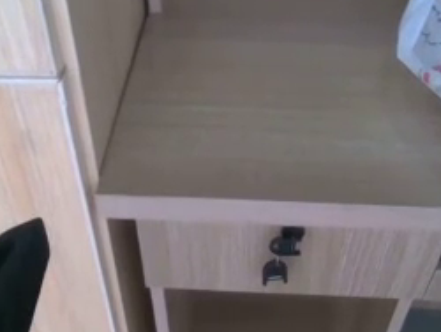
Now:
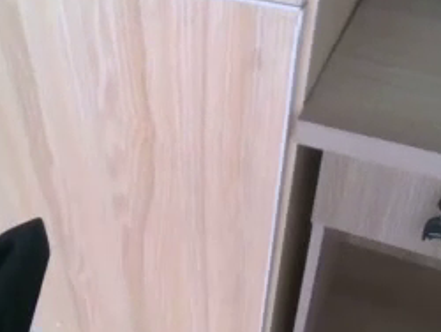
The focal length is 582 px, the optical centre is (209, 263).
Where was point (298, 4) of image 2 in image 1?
[54, 75]
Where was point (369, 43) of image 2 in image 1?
[159, 81]
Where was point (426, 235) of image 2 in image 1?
[266, 279]
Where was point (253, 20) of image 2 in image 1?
[7, 100]
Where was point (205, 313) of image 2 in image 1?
out of view
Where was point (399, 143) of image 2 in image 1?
[212, 197]
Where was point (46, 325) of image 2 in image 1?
out of view
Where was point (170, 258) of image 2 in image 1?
out of view
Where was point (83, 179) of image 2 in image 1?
out of view
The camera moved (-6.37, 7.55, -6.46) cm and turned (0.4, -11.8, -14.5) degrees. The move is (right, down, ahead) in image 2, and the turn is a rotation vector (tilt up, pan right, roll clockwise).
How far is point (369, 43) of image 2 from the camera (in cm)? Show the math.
Match in image 1: (159, 81)
Lens distortion: small
Corrected for the turn = (159, 81) rotated by (-0.4, 11.8, 14.5) degrees = (325, 92)
Shift in y = 92 - 43 = 49 px
Pixels from centre = 92 - 263 = -171 px
Depth = (focal length * move down - pixels from centre * move ahead) / shift = (582 * 7.55 - (-171) * (-6.46)) / 49 = (4394.1 - 1104.66) / 49 = 3289.44 / 49 = 67.1 cm
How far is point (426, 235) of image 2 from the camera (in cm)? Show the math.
Match in image 1: (266, 279)
Lens distortion: small
Corrected for the turn = (266, 279) rotated by (-0.4, 11.8, 14.5) degrees = (383, 314)
Shift in y = 314 - 235 = 79 px
Pixels from centre = 314 - 263 = 51 px
Depth = (focal length * move down - pixels from centre * move ahead) / shift = (582 * 7.55 - 51 * (-6.46)) / 79 = (4394.1 - (-329.46)) / 79 = 4723.56 / 79 = 59.8 cm
